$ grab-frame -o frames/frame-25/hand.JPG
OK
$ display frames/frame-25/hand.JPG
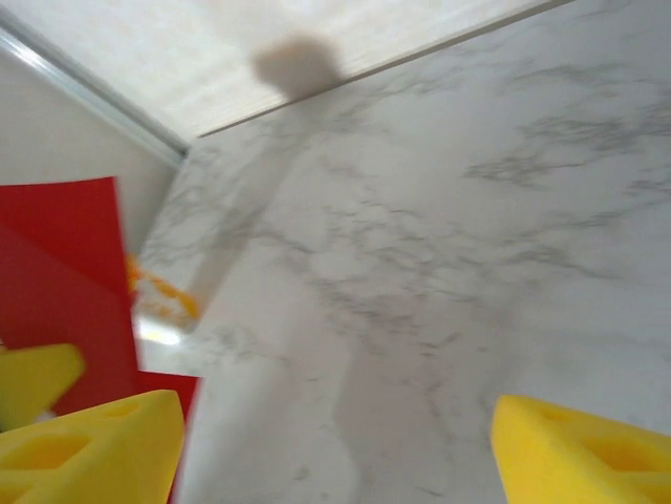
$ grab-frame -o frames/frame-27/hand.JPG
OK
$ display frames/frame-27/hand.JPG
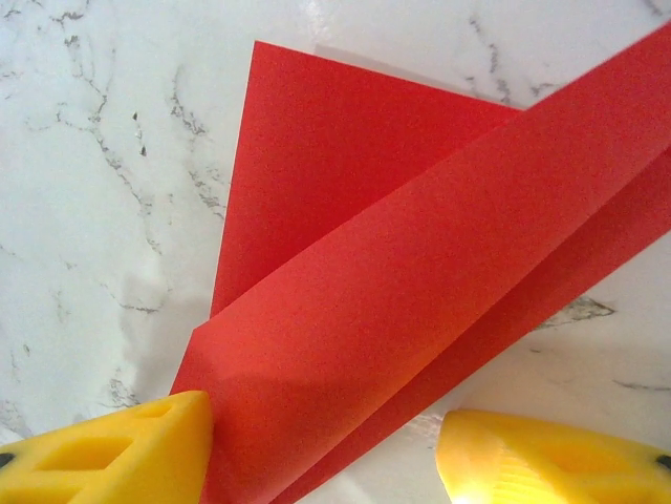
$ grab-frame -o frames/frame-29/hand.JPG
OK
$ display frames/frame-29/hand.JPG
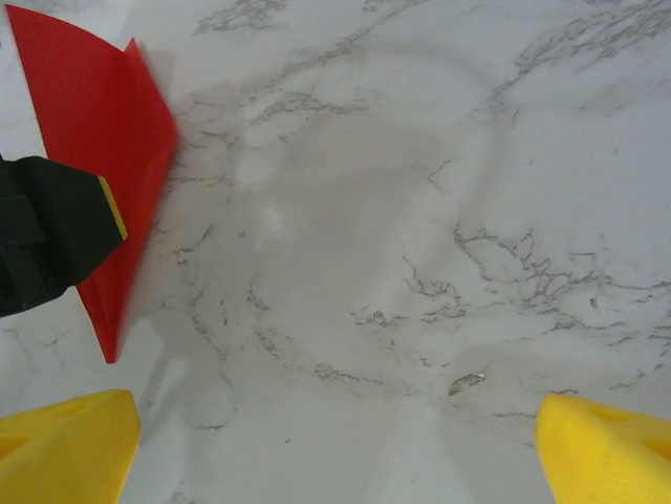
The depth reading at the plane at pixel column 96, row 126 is 245 millimetres.
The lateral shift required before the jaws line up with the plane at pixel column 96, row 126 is 146 millimetres left.
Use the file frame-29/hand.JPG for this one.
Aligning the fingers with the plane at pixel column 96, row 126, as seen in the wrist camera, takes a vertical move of 40 millimetres up.
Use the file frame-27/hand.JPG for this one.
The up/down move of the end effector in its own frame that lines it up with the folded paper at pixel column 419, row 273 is 37 millimetres up.
